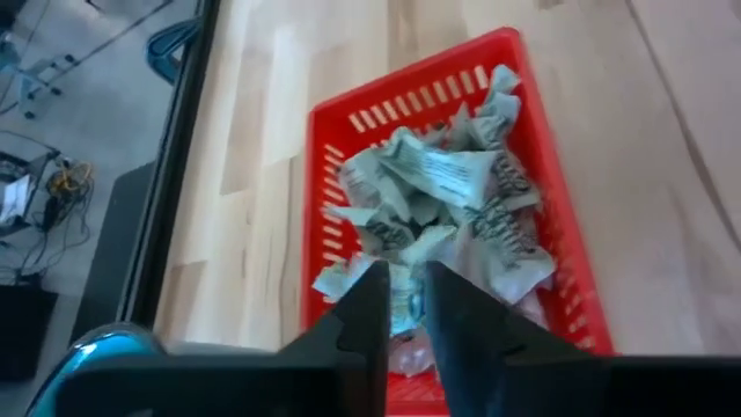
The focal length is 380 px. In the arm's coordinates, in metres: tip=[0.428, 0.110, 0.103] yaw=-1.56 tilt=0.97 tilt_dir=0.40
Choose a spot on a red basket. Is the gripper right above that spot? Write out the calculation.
Red basket: at (412, 99)
Where the gripper would land: (487, 333)
Gap right in the image ≈ -0.009 m
Gap up in the image ≈ 0.110 m
Image right, in the arm's axes = (cos(yaw), sin(yaw)) = (cos(-1.56), sin(-1.56)) = (0.011, -1.000)
Image up, in the arm's axes = (-sin(yaw), cos(yaw)) = (1.000, 0.011)
Move = gap right · image right + gap up · image up = -0.009 · (0.011, -1.000) + 0.110 · (1.000, 0.011) = (0.110, 0.010) m
Goal = tip + move = (0.428, 0.110) + (0.110, 0.010) = (0.538, 0.120) m
Length of the move = √(0.110² + 0.010²) = 0.110 m
Lined up (within 0.02 m)? 0.110 ≥ 0.02, so no
